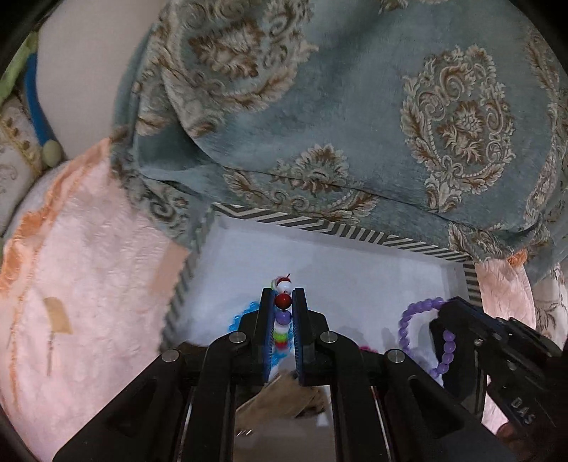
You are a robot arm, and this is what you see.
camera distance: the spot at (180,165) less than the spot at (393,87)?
no
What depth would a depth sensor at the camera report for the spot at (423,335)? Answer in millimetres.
187 millimetres
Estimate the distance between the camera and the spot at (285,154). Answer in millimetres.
233 millimetres
